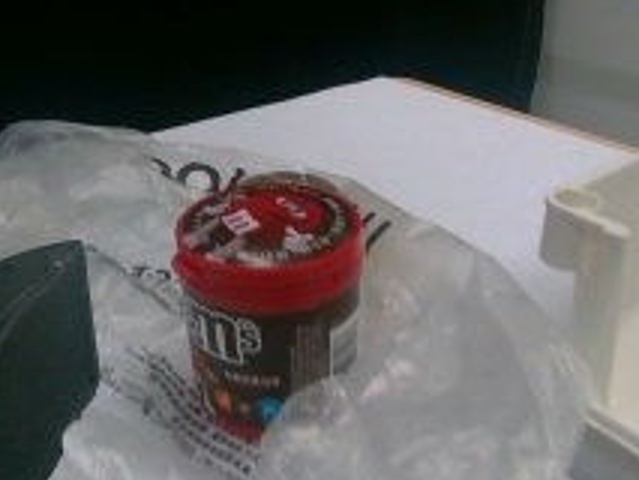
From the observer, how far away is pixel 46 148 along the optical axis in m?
0.340

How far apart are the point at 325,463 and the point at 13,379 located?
12.9 cm

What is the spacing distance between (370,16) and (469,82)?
274mm

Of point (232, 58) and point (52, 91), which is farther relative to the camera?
point (232, 58)

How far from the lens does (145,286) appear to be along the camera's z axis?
30.0cm

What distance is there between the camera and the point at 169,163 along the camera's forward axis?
0.382 meters

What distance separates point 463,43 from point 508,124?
1.018 metres

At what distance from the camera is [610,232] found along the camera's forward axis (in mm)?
202

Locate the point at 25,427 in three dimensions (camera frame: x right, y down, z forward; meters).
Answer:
(-0.032, 0.021, 0.073)

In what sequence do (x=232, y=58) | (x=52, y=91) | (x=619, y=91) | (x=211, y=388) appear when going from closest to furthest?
(x=211, y=388)
(x=52, y=91)
(x=232, y=58)
(x=619, y=91)

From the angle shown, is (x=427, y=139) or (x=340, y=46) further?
(x=340, y=46)

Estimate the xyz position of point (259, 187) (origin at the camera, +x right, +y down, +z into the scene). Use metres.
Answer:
(-0.022, -0.020, 0.248)

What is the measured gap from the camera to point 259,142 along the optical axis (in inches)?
19.27

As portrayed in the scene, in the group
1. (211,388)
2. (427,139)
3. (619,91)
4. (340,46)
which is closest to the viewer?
(211,388)

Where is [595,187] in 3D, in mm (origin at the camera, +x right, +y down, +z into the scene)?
(102, -20, 237)

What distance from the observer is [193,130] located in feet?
1.697

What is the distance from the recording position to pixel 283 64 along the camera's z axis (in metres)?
1.325

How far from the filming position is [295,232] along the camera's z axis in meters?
0.215

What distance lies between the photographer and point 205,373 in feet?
0.766

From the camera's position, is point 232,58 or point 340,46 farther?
point 340,46

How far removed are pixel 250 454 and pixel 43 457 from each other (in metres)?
0.159

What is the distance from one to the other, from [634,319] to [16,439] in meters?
0.281

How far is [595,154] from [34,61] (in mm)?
850
